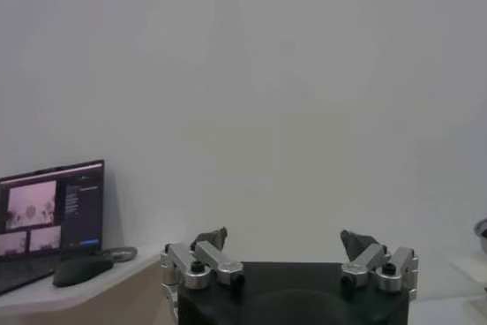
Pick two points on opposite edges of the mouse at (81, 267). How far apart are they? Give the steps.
Real size ~ 4.6 cm
Edge pixels: (79, 257), (85, 281)
Apparent size = sqrt((85 - 79)**2 + (281 - 257)**2) = 25 px
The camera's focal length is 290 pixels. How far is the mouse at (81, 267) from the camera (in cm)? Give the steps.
Distance = focal length * real size / apparent size = 290 * 4.6 / 25 = 53.4 cm
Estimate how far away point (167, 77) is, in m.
0.770
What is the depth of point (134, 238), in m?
0.779
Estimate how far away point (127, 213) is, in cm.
78.4
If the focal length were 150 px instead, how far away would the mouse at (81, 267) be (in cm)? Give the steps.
Distance = focal length * real size / apparent size = 150 * 4.6 / 25 = 27.6 cm
